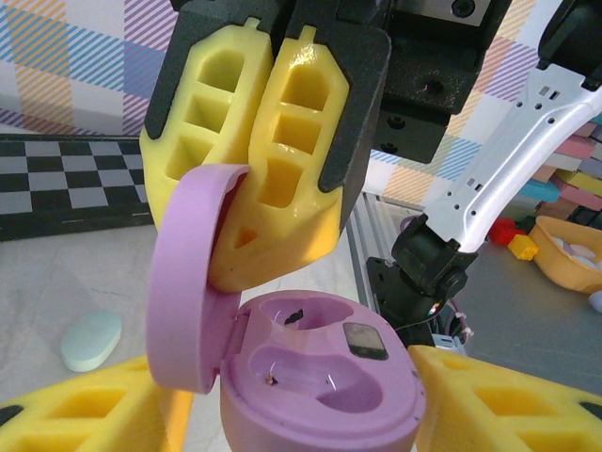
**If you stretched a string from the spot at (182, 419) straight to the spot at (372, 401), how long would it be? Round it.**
Around 4 cm, point to point.

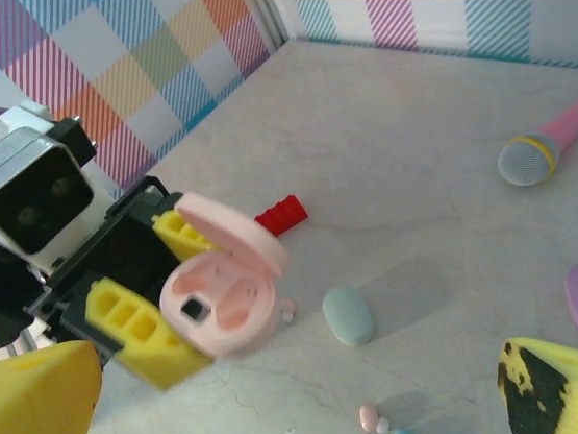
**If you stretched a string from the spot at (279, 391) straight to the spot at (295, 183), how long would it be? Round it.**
Around 28 cm, point to point.

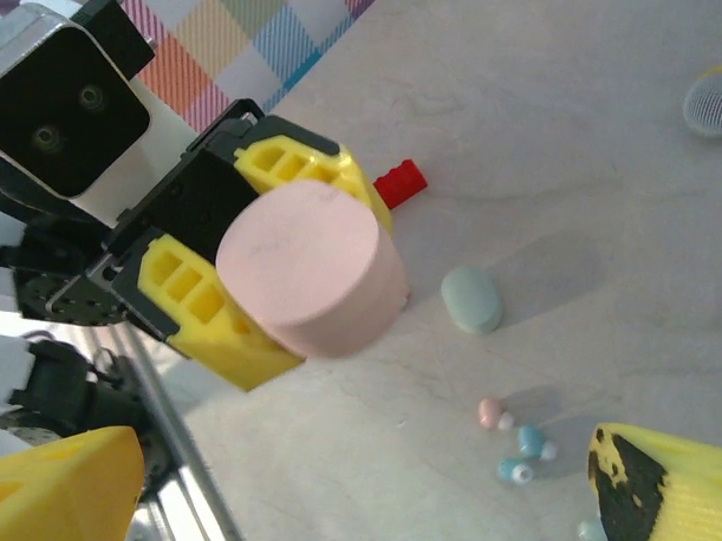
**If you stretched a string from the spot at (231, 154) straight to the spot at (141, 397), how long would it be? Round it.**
Around 46 cm, point to point.

